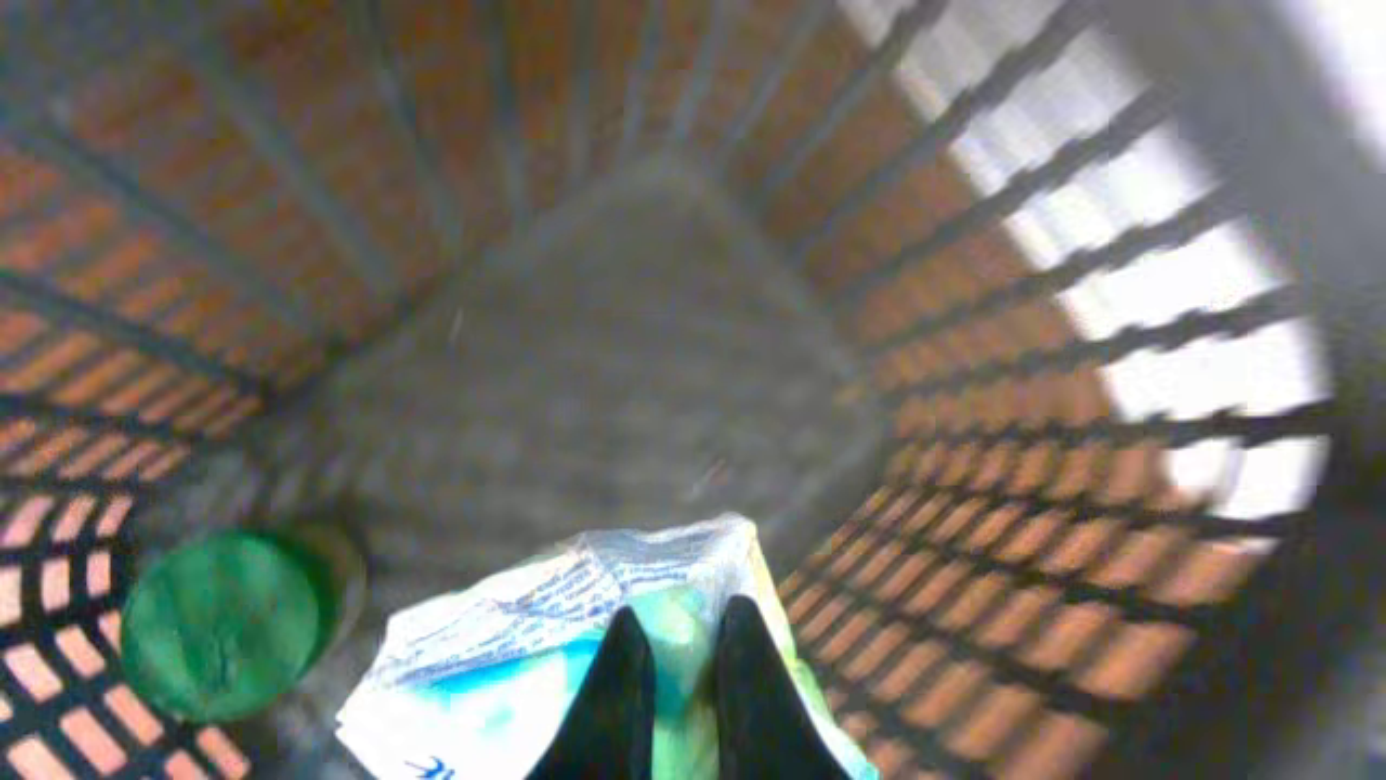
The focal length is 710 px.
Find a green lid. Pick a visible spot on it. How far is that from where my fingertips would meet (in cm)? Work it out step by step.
Where the fingertips would meet: pixel (688, 640), depth ≈ 9.5 cm
Green lid: pixel (224, 620), depth ≈ 25.4 cm
Ahead = object depth − fingertip depth = 25.4 − 9.5 = 15.9 cm
Right of the fingertips ≈ -17.1 cm
Down from the fingertips ≈ 5.0 cm
Distance = √(ahead² + right² + down²) = √(15.9² + (-17.1)² + 5.0²) = 23.9 cm
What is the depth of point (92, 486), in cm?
28.2
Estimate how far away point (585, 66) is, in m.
0.277
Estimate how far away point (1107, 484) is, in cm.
24.3
